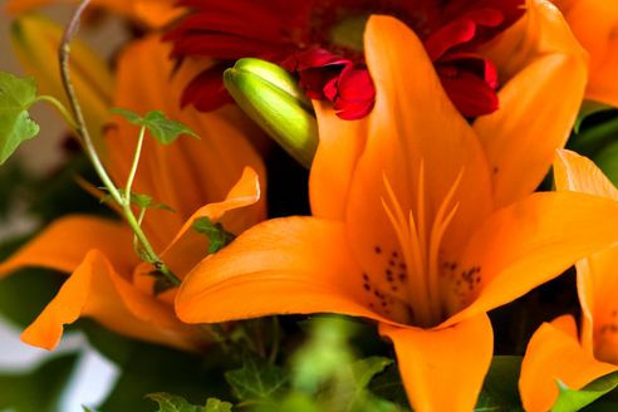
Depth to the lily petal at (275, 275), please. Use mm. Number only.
474
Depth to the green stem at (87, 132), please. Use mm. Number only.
490
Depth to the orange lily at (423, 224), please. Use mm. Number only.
506
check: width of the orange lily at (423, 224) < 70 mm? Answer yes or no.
no
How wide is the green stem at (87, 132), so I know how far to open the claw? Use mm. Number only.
3
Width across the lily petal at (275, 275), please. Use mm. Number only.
27
